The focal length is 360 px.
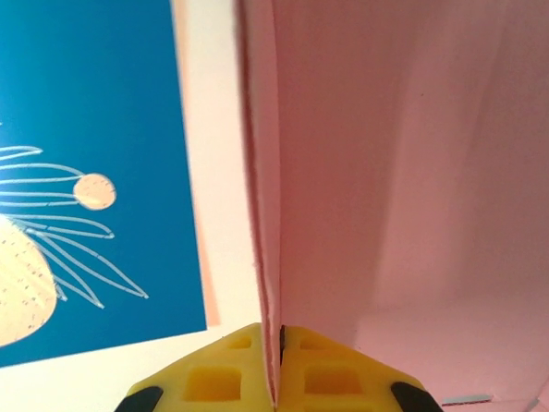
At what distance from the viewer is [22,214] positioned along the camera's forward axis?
329mm

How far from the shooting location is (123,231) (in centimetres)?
36.0

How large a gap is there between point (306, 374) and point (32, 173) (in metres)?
0.34

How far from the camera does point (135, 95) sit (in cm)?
31.3

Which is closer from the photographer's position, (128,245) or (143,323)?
(128,245)

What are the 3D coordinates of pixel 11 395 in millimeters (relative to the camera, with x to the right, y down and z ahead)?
(-301, 217, 407)

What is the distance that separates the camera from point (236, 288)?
16.54 inches

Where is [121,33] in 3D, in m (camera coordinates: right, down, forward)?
(-0.124, -0.139, 0.292)

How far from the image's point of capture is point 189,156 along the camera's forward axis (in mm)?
345

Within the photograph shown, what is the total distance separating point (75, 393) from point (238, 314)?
0.713 ft

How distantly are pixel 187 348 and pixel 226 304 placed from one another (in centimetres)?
7.9

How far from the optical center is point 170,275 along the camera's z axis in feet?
1.29

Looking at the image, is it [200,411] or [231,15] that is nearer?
[200,411]

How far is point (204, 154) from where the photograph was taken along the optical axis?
13.70 inches

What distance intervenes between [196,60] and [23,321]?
0.32m

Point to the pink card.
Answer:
[392,174]

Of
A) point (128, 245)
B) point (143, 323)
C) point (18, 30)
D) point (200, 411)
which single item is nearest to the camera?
point (200, 411)

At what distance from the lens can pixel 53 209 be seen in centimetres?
33.4
